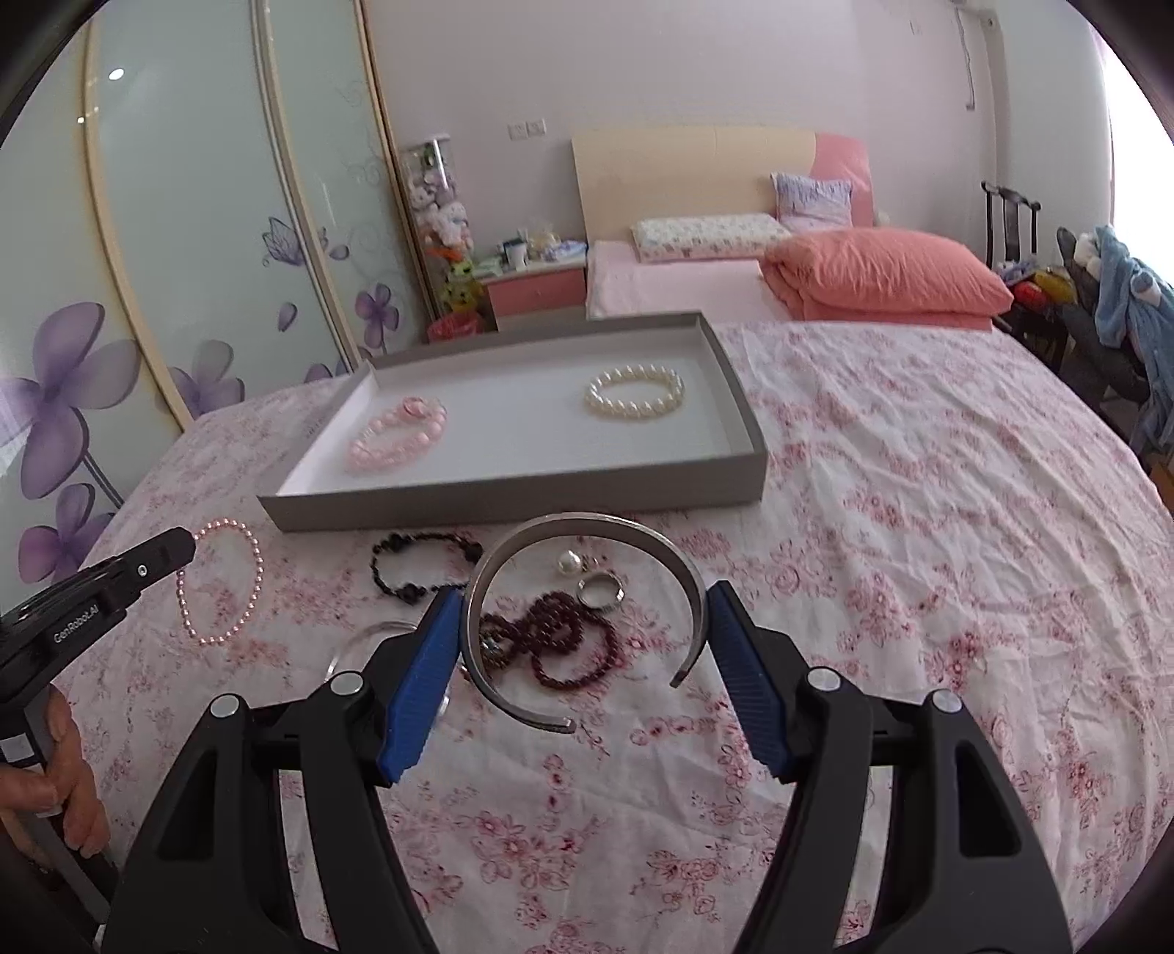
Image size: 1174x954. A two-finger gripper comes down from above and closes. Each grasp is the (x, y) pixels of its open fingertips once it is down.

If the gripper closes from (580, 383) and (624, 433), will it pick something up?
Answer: No

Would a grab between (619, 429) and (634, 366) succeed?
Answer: Yes

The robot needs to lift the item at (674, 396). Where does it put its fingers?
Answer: [[575, 399], [696, 388]]

